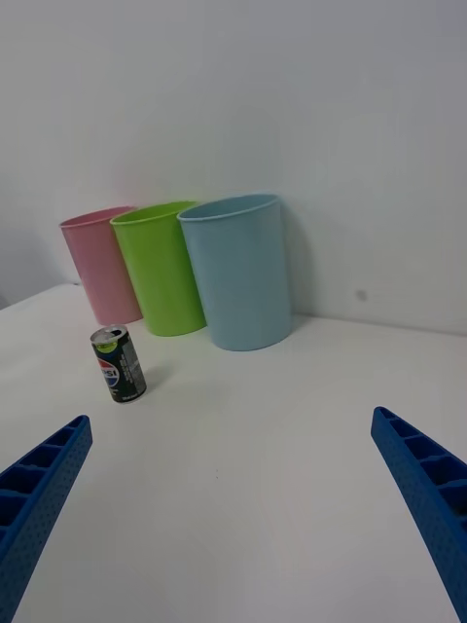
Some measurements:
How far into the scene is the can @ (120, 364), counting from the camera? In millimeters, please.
524 millimeters
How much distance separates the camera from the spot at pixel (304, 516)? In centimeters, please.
34.0 centimeters
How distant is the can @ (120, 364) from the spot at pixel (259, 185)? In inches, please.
14.5 inches
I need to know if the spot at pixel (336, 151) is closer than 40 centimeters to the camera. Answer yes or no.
no
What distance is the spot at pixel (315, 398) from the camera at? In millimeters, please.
487 millimeters
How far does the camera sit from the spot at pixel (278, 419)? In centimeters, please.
46.5 centimeters
